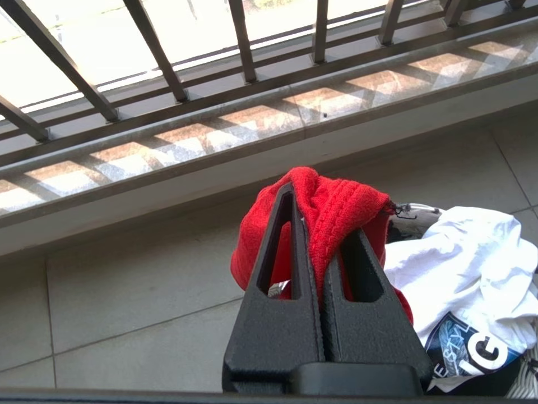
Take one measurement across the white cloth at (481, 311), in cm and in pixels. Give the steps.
Physical size: about 21.2 cm
Edge pixels: (442, 214), (503, 365)
Apparent size = sqrt((503 - 442)^2 + (365 - 214)^2) = 163 px
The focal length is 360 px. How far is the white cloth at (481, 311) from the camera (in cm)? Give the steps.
Distance from the camera = focal length * physical size / apparent size = 360 * 21.2 / 163 = 46.8 cm
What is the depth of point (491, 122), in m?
0.88
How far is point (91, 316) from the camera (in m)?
0.86
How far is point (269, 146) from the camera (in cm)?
67.3
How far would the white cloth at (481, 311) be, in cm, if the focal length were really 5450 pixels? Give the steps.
Distance from the camera = focal length * physical size / apparent size = 5450 * 21.2 / 163 = 708.8 cm
